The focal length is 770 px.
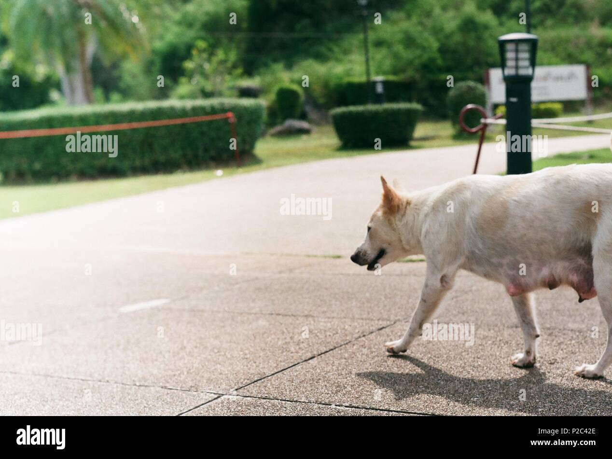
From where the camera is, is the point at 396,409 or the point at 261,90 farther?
the point at 261,90

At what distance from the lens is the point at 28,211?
56.6 ft

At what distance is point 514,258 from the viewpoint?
4.70 meters

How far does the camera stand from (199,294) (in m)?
7.98

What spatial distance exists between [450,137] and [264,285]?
18228 mm

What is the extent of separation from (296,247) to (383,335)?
4.61 metres

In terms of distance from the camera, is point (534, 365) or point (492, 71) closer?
point (534, 365)

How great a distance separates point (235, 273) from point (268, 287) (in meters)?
0.99

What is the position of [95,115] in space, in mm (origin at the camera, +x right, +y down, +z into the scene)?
(-6484, -3506, 23797)

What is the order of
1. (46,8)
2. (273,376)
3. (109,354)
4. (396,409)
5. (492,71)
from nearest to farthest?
1. (396,409)
2. (273,376)
3. (109,354)
4. (492,71)
5. (46,8)

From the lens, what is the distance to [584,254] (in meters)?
4.48

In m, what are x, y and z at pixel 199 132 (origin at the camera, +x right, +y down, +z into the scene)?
(-3.14, -2.85, 22.80)

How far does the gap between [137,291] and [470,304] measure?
3623 millimetres

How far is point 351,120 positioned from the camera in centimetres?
2308

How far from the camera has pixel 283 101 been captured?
32.4 metres

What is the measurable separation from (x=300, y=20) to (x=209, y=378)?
43.9 m

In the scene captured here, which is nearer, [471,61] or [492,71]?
[492,71]

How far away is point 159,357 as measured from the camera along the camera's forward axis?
5.76 metres

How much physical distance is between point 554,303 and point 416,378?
2259mm

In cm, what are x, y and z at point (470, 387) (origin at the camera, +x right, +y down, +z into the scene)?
(98, 94, 459)

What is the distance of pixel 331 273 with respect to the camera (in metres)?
8.58

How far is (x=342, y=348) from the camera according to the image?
563cm

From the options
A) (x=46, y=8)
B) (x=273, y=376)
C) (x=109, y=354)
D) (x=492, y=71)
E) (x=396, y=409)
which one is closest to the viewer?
(x=396, y=409)
